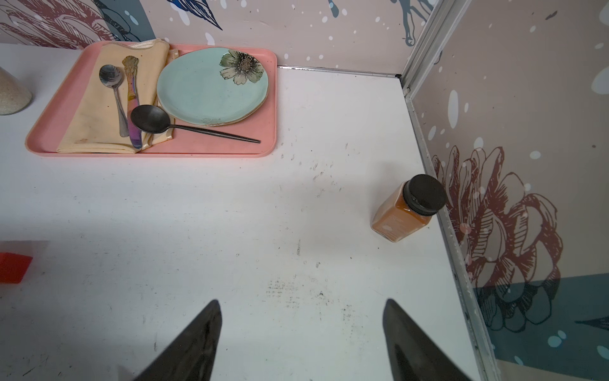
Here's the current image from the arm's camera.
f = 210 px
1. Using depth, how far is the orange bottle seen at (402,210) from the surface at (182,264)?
283 mm
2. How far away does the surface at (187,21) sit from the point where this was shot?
431 mm
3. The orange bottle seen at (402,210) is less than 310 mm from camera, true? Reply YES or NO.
YES
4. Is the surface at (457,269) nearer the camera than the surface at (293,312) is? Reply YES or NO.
NO
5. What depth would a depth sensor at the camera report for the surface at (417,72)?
484 mm
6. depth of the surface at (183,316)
254 mm
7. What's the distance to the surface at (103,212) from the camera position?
300 mm
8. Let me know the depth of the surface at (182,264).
279 mm
